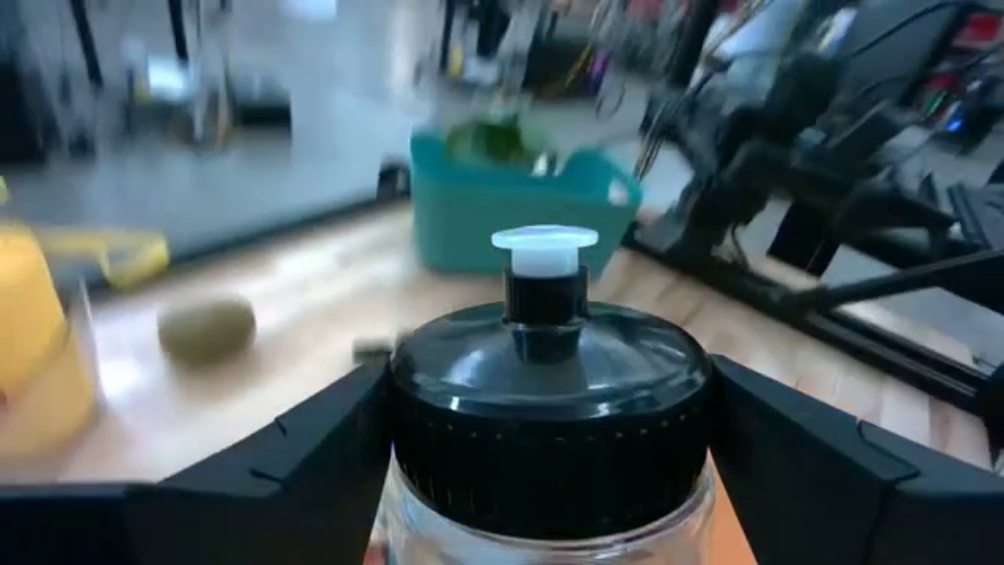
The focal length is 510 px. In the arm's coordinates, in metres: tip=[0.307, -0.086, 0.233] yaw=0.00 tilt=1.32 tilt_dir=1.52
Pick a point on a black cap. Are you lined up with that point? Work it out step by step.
Black cap: pixel (548, 377)
Going straight down, the gripper lands at: (553, 375)
Error right in the picture ~ -0.006 m
Error up in the picture ~ -0.019 m
Picture right, in the arm's axes = (cos(yaw), sin(yaw)) = (cos(0.00), sin(0.00)) = (1.000, 0.000)
Picture up, in the arm's axes = (-sin(yaw), cos(yaw)) = (0.000, 1.000)
Move = error right * picture right + error up * picture up = -0.006 * (1.000, 0.000) + (-0.019) * (0.000, 1.000) = (-0.006, -0.019) m
Goal = tip + move = (0.307, -0.086) + (-0.006, -0.019) = (0.301, -0.105) m
Distance to move = sqrt((-0.006)**2 + (-0.019)**2) = 0.01992 m
Lined up (within 0.02 m)? 0.01992 < 0.02, so yes
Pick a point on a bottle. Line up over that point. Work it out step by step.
Bottle: pixel (549, 501)
Going straight down, the gripper lands at: (553, 375)
Error right in the picture ~ -0.004 m
Error up in the picture ~ -0.034 m
Picture right, in the arm's axes = (cos(yaw), sin(yaw)) = (cos(0.00), sin(0.00)) = (1.000, 0.000)
Picture up, in the arm's axes = (-sin(yaw), cos(yaw)) = (0.000, 1.000)
Move = error right * picture right + error up * picture up = -0.004 * (1.000, 0.000) + (-0.034) * (0.000, 1.000) = (-0.004, -0.034) m
Goal = tip + move = (0.307, -0.086) + (-0.004, -0.034) = (0.303, -0.120) m
Distance to move = sqrt((-0.004)**2 + (-0.034)**2) = 0.034 m
Lined up to begin with (within 0.02 m)? 0.034 >= 0.02, so no
